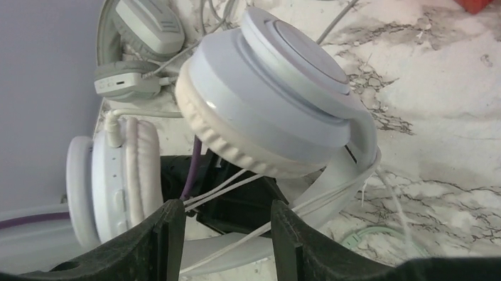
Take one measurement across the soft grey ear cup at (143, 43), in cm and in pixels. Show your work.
Real span ≈ 9.4 cm
Edge pixels: (113, 22), (166, 60)
Apparent span = sqrt((166 - 113)^2 + (60 - 22)^2) = 65 px
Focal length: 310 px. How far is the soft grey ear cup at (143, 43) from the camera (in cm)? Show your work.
Distance from the camera = focal length * real span / apparent span = 310 * 9.4 / 65 = 44.8 cm
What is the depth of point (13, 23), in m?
0.520
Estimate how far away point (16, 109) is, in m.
0.576
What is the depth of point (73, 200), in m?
0.154
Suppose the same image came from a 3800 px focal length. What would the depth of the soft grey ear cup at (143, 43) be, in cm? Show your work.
Distance from the camera = focal length * real span / apparent span = 3800 * 9.4 / 65 = 549.5 cm
